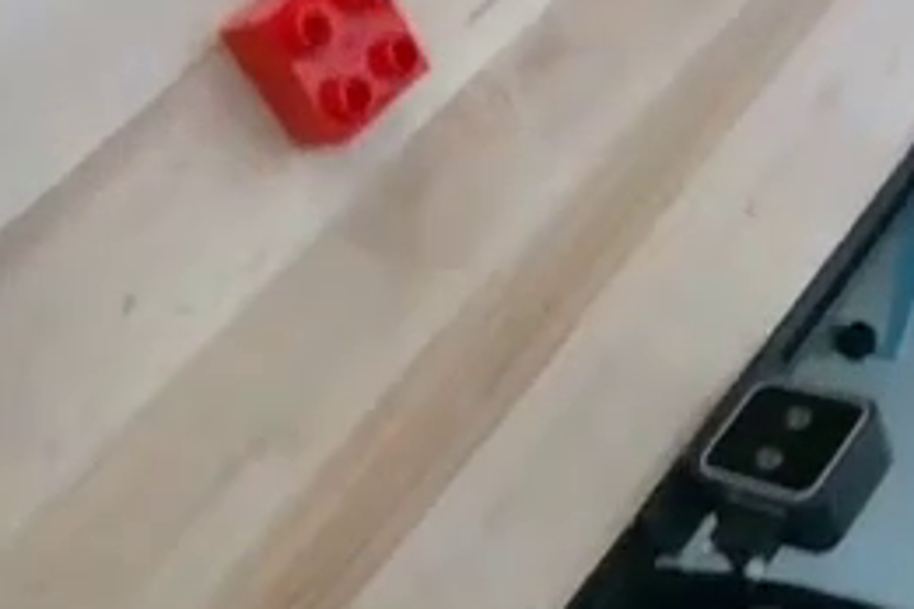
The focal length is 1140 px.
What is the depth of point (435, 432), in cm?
30.4
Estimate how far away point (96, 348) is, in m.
0.241
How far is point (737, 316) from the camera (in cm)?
37.9
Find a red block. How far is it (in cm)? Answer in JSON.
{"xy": [323, 47], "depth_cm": 24.2}
